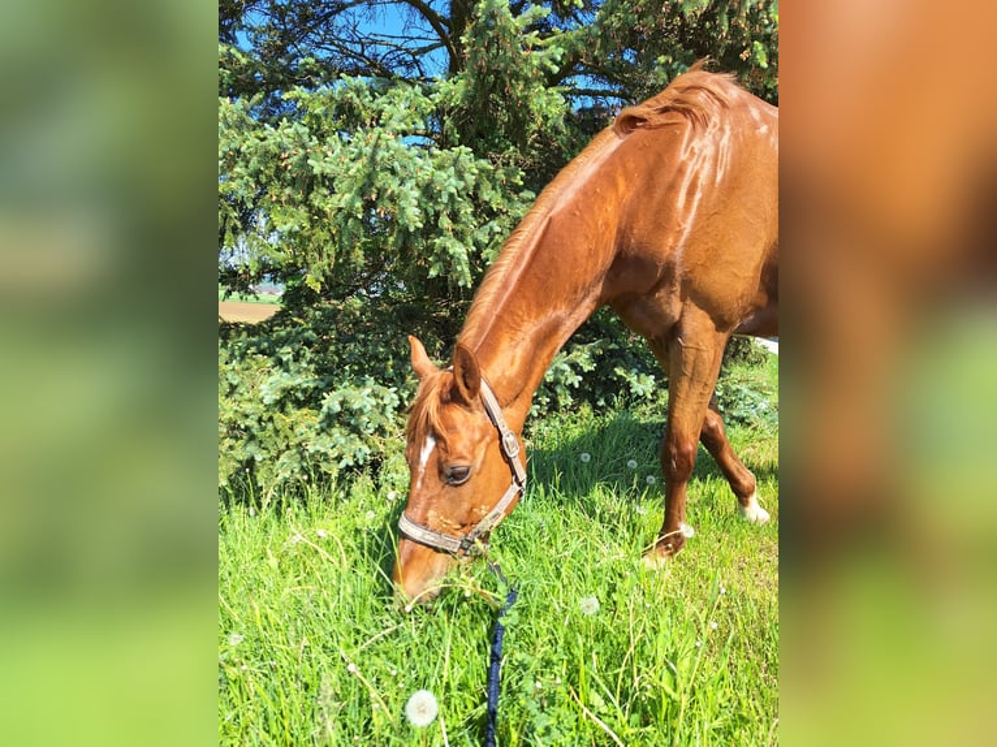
What's the distance to the chestnut horse from the camera position? Round it. Answer: approx. 1.7m
